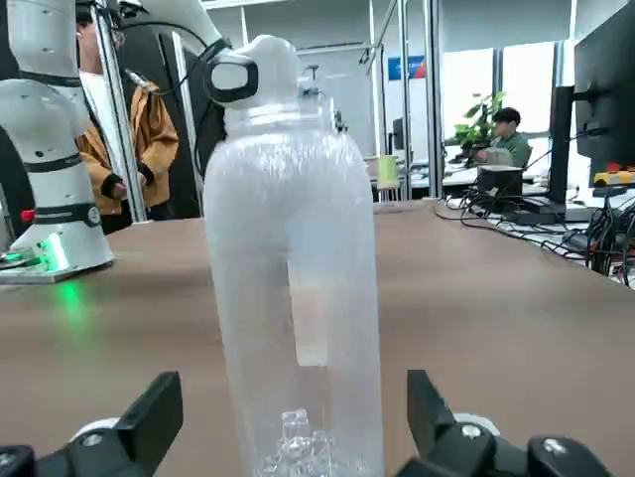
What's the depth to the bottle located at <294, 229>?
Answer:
Maybe 6.8 inches.
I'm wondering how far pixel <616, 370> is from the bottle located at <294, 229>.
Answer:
Close to 14.1 inches.
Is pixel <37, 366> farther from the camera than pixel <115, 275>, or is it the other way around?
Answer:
Pixel <115, 275>, by depth.
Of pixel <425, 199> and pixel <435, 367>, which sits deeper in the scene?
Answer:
pixel <425, 199>
